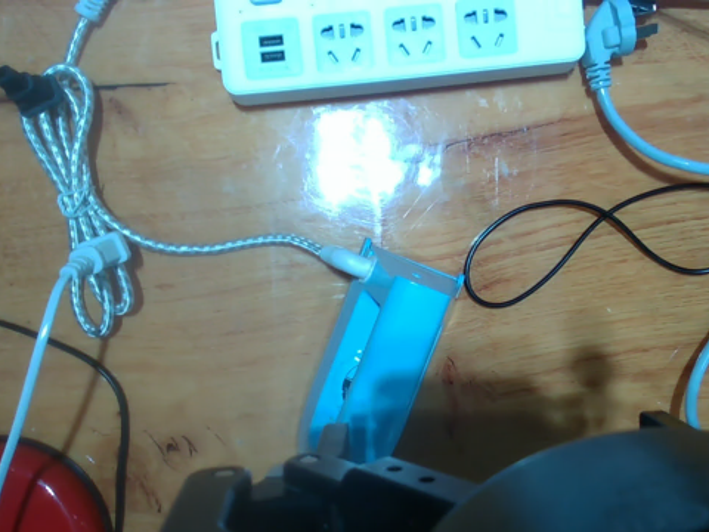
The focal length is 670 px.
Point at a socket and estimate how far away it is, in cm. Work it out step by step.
Pixel: (409, 49)
Opposite edges: (388, 37), (442, 32)
Apparent size = sqrt((442 - 388)^2 + (37 - 32)^2) = 54 px
Real size: about 3.2 cm
Depth = focal length * real size / apparent size = 670 * 3.2 / 54 = 39.7 cm
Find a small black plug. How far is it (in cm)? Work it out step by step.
Pixel: (34, 90)
Opposite edges: (11, 100), (41, 75)
Apparent size = sqrt((41 - 11)^2 + (100 - 75)^2) = 39 px
Real size: about 2.1 cm
Depth = focal length * real size / apparent size = 670 * 2.1 / 39 = 36.1 cm
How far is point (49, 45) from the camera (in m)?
0.42
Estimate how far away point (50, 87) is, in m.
0.40
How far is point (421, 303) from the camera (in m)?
0.34
